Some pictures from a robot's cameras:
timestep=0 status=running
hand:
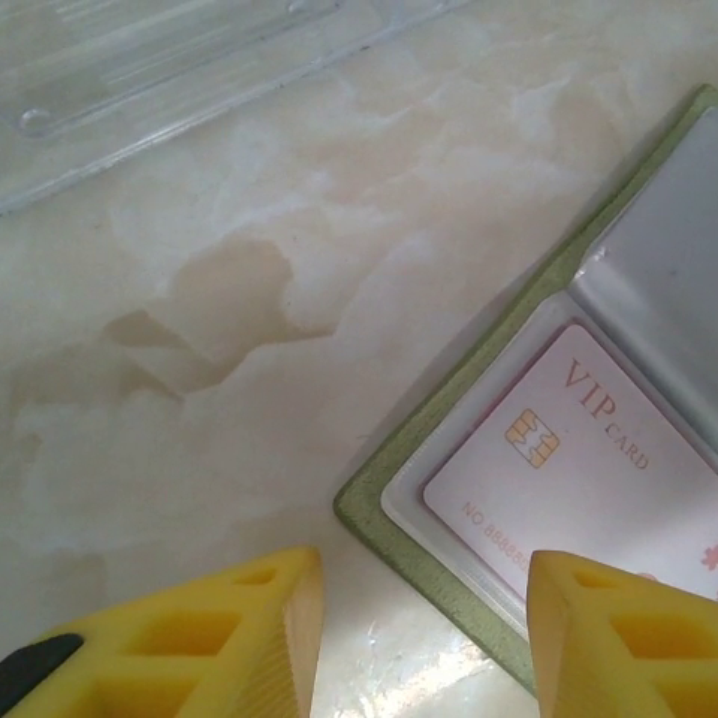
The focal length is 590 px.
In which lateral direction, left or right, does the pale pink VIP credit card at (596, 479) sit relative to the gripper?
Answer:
Going by the photo, right.
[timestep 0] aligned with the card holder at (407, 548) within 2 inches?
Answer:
yes
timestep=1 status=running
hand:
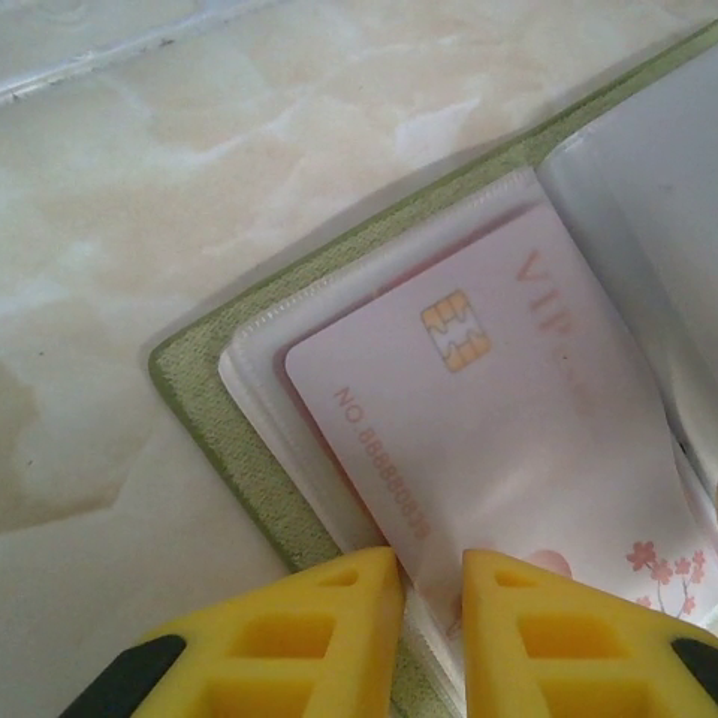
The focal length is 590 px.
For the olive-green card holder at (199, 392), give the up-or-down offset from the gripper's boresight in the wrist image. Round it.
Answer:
A correction of 1 inch up.
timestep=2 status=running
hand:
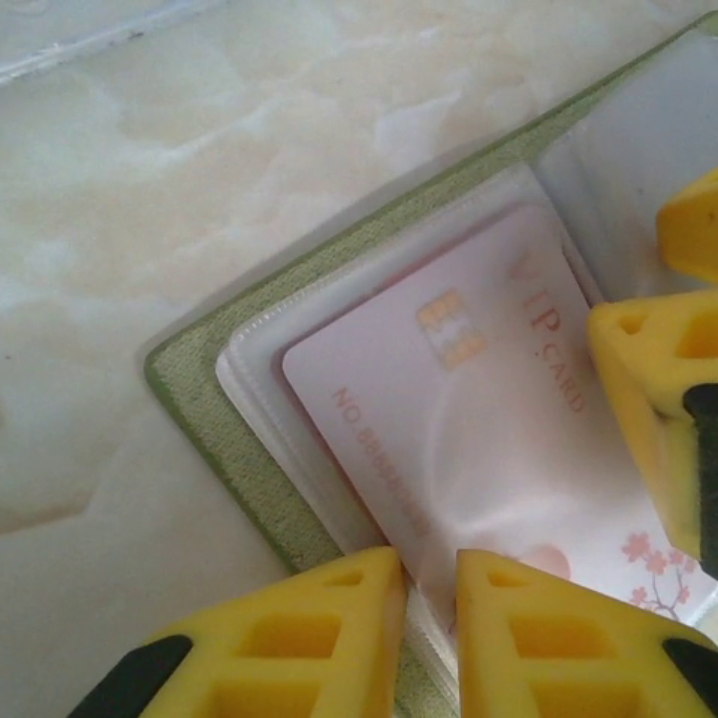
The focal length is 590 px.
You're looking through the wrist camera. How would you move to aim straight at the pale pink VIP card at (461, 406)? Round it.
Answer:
Shift 0 inches right and 1 inch up.
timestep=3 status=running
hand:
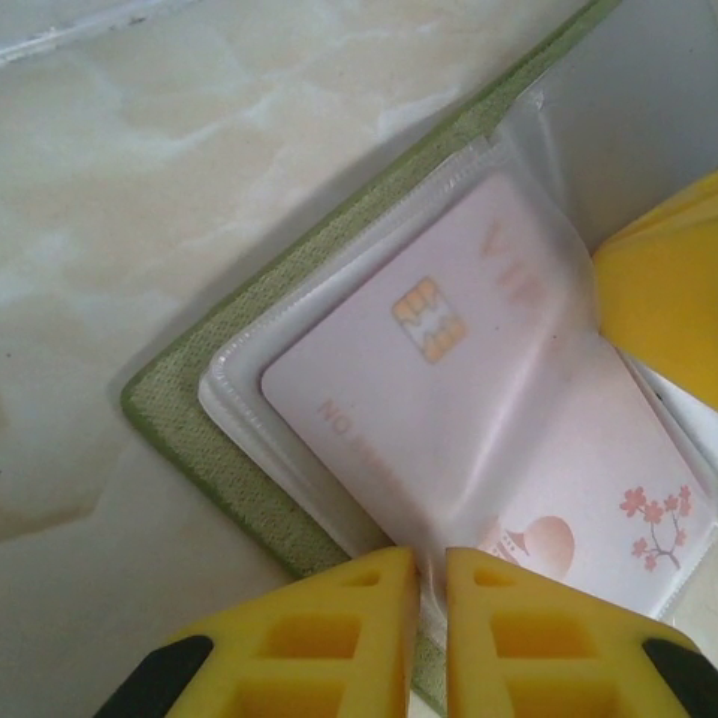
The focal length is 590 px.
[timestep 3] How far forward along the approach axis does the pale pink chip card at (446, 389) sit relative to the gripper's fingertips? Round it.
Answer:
Estimated 1 inch.
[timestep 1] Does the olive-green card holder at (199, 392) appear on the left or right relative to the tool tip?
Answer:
Pretty sure it's left.
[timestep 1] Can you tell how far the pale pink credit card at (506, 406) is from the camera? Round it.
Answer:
Approximately 4 inches.
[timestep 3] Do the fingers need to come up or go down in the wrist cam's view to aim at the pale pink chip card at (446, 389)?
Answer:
Move the hand up.
